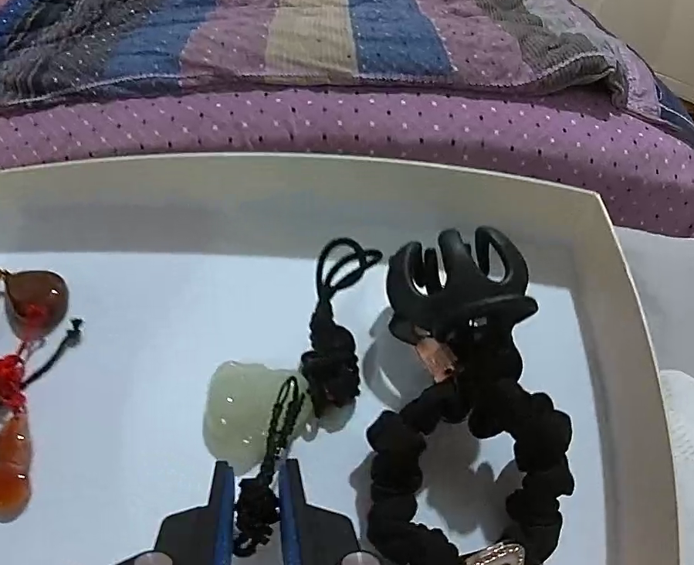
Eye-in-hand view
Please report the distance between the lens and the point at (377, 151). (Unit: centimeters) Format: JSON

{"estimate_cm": 76.3}

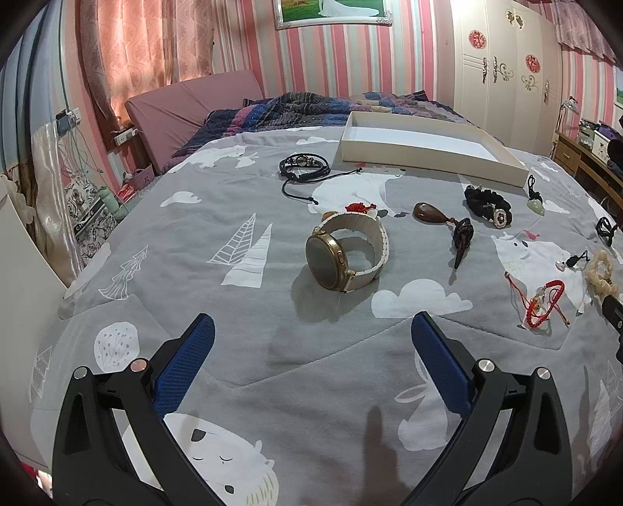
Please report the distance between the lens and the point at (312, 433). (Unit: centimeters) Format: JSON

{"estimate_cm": 10.5}

